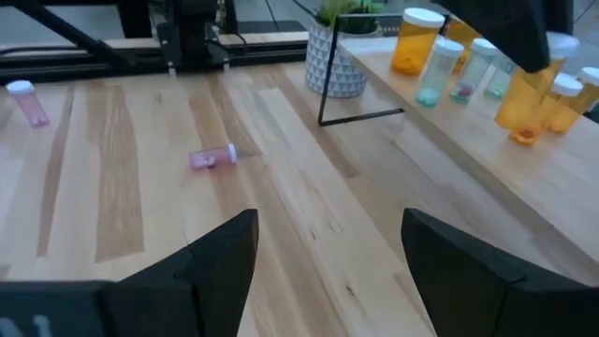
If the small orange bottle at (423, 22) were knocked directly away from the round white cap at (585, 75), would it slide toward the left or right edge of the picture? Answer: left
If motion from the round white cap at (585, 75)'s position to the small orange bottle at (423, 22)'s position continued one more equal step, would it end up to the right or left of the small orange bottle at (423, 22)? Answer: left
